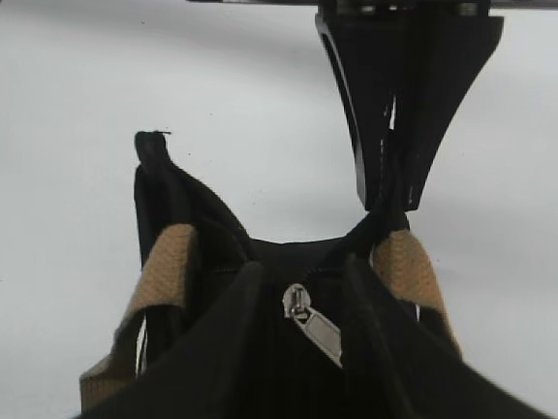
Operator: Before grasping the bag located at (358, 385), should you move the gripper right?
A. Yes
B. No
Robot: A. Yes
